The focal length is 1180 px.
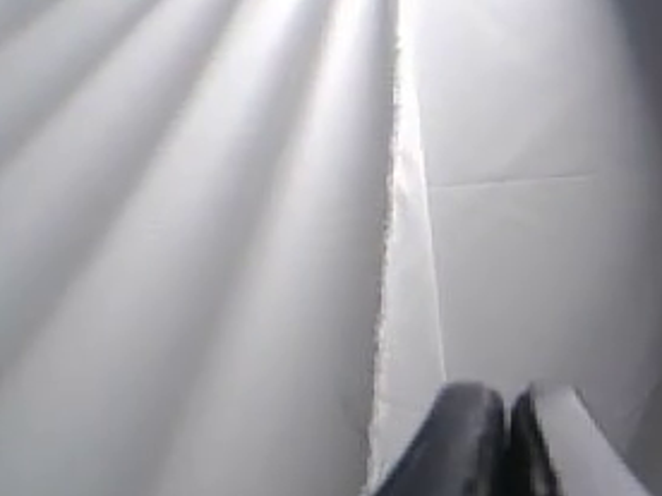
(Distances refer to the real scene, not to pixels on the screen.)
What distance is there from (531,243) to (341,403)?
0.188 meters

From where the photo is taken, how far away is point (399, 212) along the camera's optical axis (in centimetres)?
89.9

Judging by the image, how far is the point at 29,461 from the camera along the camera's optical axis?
35.14 inches

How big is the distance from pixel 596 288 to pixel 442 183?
14.4 cm

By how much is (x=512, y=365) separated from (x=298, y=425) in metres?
0.165

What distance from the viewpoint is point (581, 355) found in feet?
2.917

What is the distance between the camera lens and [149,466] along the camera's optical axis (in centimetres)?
88.7

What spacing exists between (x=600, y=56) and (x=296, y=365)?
33.8 cm

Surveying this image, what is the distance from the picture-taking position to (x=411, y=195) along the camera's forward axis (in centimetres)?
90.2

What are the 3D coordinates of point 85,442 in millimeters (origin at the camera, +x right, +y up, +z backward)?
(-174, -139, -892)

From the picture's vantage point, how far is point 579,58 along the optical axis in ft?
3.005

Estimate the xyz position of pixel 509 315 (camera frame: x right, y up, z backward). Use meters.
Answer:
(0.136, -0.052, -0.895)

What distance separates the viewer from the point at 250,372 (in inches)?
35.00

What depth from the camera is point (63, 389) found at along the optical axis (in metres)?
0.898

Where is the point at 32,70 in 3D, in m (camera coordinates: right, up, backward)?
(-0.224, 0.136, -0.935)

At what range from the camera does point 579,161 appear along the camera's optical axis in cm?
90.5

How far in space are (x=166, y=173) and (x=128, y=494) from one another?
235mm

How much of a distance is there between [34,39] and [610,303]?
48.1 cm
